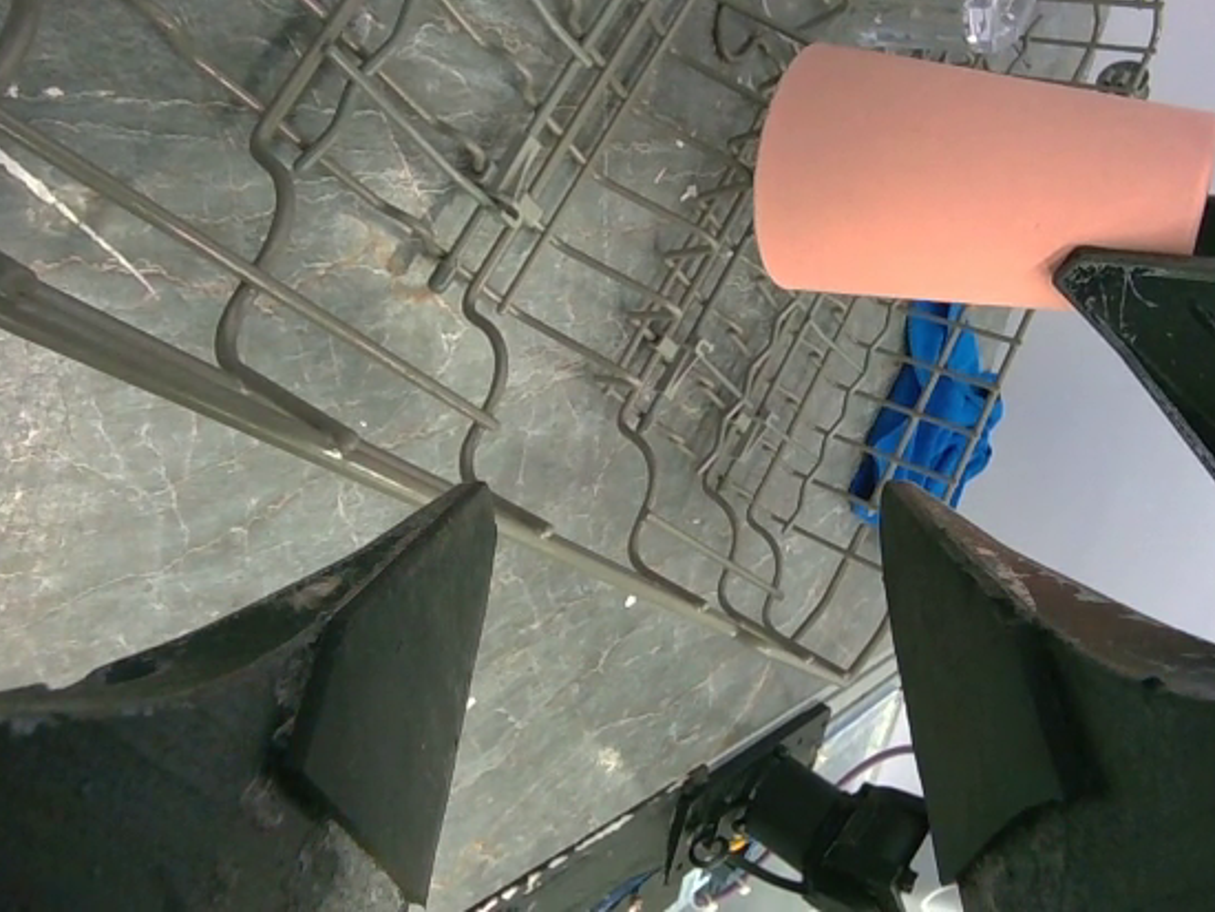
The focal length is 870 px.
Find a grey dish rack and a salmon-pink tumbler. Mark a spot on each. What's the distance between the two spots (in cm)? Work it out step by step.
Grey dish rack: at (533, 27), depth ≈ 27.5 cm
Salmon-pink tumbler: at (931, 182), depth ≈ 25.7 cm
Gap in the image plane ≈ 13.3 cm
Depth gap = 27.5 − 25.7 = 1.8 cm
Distance = √(gap in the image plane² + depth gap²) = √(13.3² + 1.8²) = 13.4 cm
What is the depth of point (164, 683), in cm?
6.8
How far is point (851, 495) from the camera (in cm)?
59.9
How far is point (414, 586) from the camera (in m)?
0.105
